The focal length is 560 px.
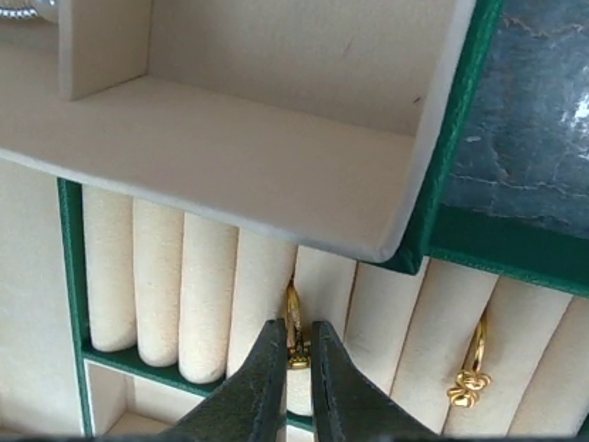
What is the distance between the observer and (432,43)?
0.397 feet

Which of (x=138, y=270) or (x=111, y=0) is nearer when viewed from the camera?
(x=111, y=0)

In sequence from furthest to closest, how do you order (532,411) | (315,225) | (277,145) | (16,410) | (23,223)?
1. (16,410)
2. (23,223)
3. (532,411)
4. (277,145)
5. (315,225)

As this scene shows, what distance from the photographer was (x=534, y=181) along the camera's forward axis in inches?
5.18

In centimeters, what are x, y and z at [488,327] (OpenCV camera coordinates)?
(4.9, 2.7, 13.7)

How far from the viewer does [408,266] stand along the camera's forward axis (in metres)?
0.085

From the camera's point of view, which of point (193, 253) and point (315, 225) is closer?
point (315, 225)

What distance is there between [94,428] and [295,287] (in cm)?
10.7

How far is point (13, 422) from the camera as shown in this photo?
237 millimetres

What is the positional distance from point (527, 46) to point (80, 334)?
147 mm

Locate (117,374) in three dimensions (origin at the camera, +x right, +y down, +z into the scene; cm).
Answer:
(-6.2, 5.4, 19.2)

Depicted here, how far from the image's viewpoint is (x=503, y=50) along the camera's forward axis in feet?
0.401

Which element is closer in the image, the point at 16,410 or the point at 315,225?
the point at 315,225

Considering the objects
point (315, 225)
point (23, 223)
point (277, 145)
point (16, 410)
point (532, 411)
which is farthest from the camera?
point (16, 410)

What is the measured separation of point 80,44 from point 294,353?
0.086 metres

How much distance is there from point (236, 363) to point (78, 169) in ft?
0.283

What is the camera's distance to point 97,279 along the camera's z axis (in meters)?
0.161

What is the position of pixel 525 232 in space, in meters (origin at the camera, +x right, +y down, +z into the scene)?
(0.056, 0.003, 0.133)

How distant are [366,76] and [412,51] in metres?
0.011

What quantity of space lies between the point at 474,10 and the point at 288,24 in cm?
6.9

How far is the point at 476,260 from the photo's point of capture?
121mm

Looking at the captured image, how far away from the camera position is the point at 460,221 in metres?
0.135

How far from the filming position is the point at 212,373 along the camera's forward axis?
0.165m
